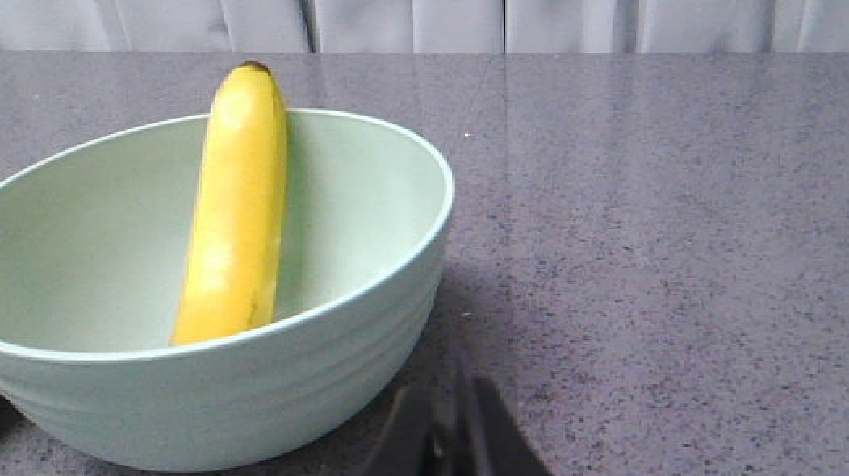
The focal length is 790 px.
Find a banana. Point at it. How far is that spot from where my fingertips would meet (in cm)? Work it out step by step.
Where the fingertips would meet: at (454, 444), depth ~ 11.7 cm
Banana: at (230, 284), depth ~ 34.2 cm
Forward = object depth - fingertip depth = 34.2 - 11.7 = 22.5 cm
Right of the fingertips ~ -9.1 cm
Down from the fingertips ~ -0.7 cm
Total distance = sqrt(forward**2 + right**2 + down**2) = sqrt(22.5**2 + (-9.1)**2 + (-0.7)**2) = 24.3 cm
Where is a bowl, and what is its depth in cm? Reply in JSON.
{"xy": [54, 278], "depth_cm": 35.7}
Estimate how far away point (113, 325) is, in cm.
37.3
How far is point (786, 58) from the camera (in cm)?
72.2
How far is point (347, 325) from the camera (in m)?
0.26
